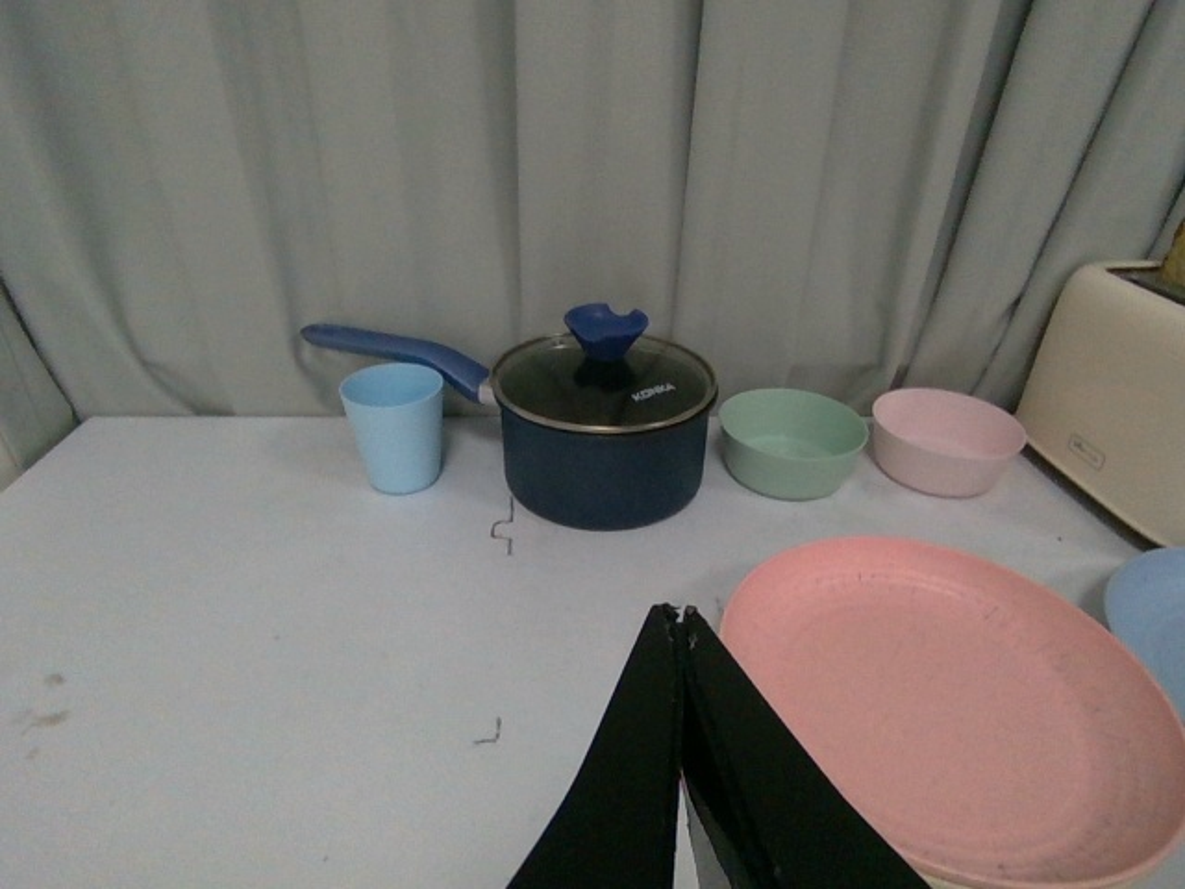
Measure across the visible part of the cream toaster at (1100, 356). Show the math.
True size ≈ 19.0 cm
Edges: (1100, 263), (1100, 502)
Apparent size = 502 − 263 = 239 px
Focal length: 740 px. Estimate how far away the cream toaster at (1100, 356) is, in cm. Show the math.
Depth = focal length × true size ÷ apparent size = 740 × 19.0 ÷ 239 = 58.8 cm
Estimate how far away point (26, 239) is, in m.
0.550
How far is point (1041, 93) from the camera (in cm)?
52.8
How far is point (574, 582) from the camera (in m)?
0.496
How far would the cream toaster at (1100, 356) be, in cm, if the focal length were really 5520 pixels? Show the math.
Depth = focal length × true size ÷ apparent size = 5520 × 19.0 ÷ 239 = 438.8 cm
